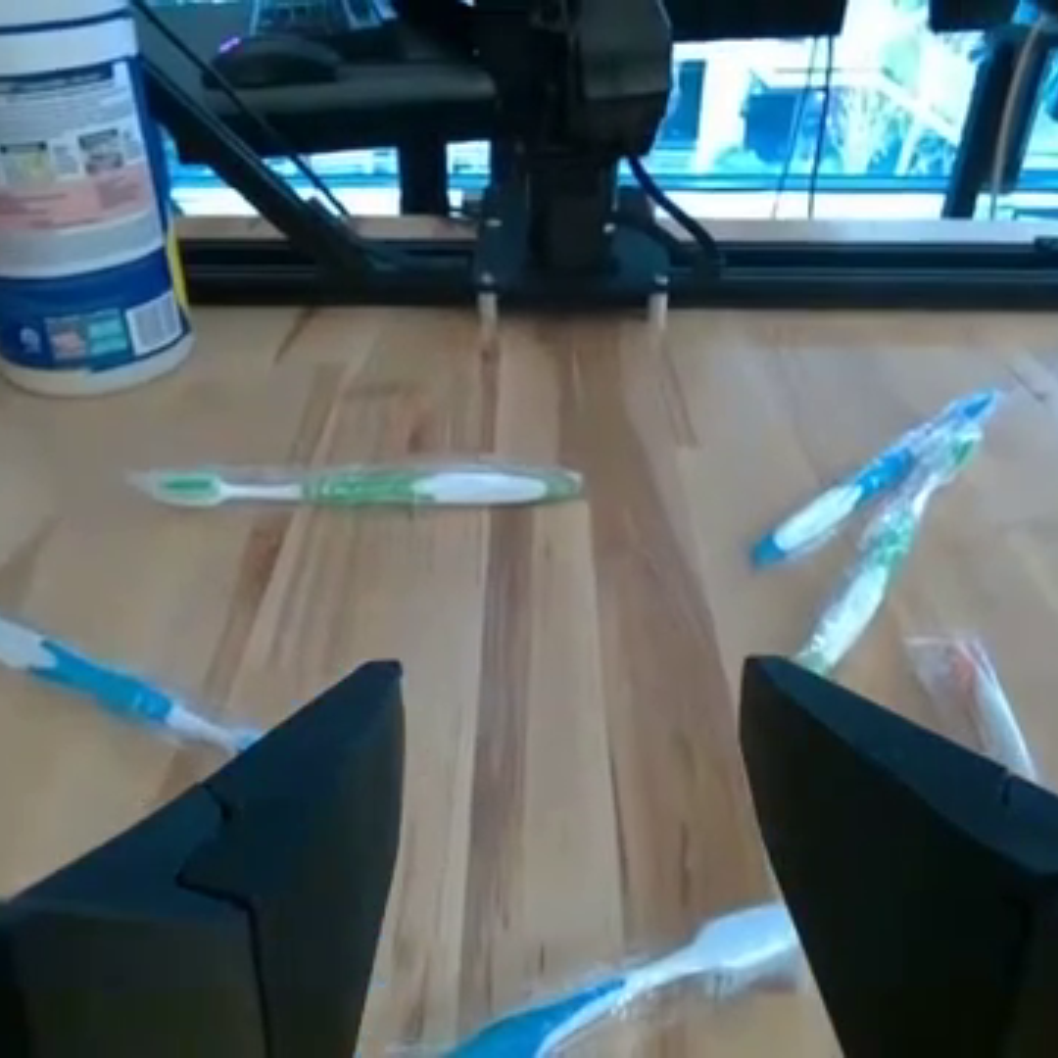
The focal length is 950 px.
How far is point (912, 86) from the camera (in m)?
3.044
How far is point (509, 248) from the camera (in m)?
0.618
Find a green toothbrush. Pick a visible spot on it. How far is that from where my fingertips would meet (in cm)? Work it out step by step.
Where the fingertips would meet: at (589, 689), depth ≈ 10.9 cm
Green toothbrush: at (357, 486), depth ≈ 43.2 cm
Forward = object depth - fingertip depth = 43.2 - 10.9 = 32.3 cm
Right of the fingertips ≈ -7.4 cm
Down from the fingertips ≈ -3.7 cm
Distance = sqrt(forward^2 + right^2 + down^2) = sqrt(32.3^2 + (-7.4)^2 + (-3.7)^2) = 33.3 cm
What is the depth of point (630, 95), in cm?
51.3
